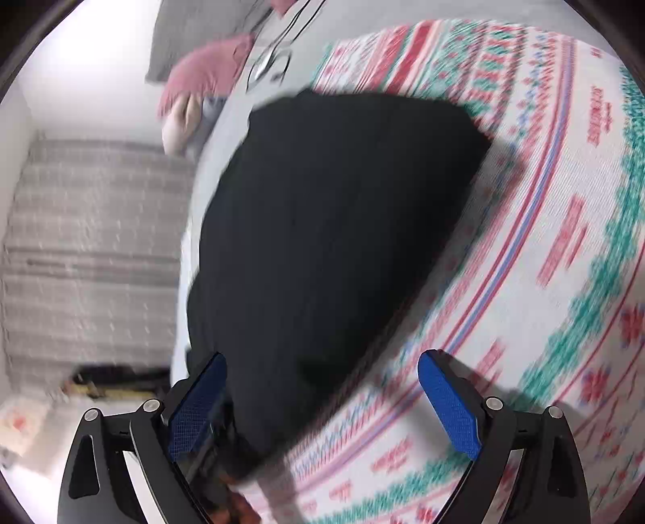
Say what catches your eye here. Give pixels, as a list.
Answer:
- blanket (544, 282)

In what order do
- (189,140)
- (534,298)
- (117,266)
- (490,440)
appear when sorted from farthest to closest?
(117,266) → (189,140) → (534,298) → (490,440)

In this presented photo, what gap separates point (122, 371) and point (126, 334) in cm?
36.6

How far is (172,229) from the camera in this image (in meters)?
2.07

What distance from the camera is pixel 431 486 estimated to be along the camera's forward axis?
96 millimetres

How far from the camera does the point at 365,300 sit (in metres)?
0.12

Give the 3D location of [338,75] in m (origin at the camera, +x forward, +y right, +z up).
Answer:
(0.206, 0.016, 0.231)

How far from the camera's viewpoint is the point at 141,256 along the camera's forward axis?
1884 millimetres

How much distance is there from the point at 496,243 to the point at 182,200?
8.638ft

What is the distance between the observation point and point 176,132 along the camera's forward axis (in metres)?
0.98

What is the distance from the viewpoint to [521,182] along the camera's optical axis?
8.6 centimetres

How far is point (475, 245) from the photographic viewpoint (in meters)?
0.11

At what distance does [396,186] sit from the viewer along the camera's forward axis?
0.10 metres

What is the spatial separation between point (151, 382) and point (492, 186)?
2565mm

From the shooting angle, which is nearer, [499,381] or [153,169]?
[499,381]

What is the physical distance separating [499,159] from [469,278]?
0.07 meters

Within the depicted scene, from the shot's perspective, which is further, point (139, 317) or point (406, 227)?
point (139, 317)

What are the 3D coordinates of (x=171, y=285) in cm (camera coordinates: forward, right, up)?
(206.9, -146.0, -2.3)
